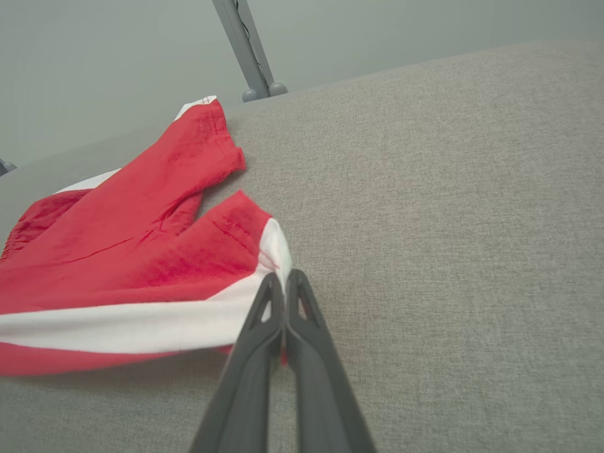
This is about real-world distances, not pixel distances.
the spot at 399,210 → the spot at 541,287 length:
0.093 metres
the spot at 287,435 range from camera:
0.150 metres
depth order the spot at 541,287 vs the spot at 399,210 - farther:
The spot at 399,210
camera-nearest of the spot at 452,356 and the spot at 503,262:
The spot at 452,356
